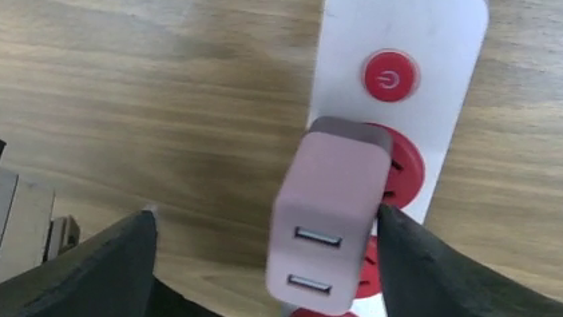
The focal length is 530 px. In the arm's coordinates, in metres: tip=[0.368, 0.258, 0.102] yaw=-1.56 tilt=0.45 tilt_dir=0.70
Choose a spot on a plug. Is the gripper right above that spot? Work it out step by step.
Plug: at (329, 217)
Going straight down, the gripper lands at: (264, 220)
Gap right in the picture ≈ 0.018 m
Gap up in the picture ≈ 0.006 m
Picture right, in the arm's axes = (cos(yaw), sin(yaw)) = (cos(-1.56), sin(-1.56)) = (0.011, -1.000)
Picture up, in the arm's axes = (-sin(yaw), cos(yaw)) = (1.000, 0.011)
Move = gap right × picture right + gap up × picture up = 0.018 × (0.011, -1.000) + 0.006 × (1.000, 0.011) = (0.006, -0.018) m
Target = tip + move = (0.368, 0.258) + (0.006, -0.018) = (0.374, 0.240) m
Length of the move = √(0.006² + (-0.018)²) = 0.019 m
Lined up (within 0.02 m)? 0.019 < 0.02, so yes
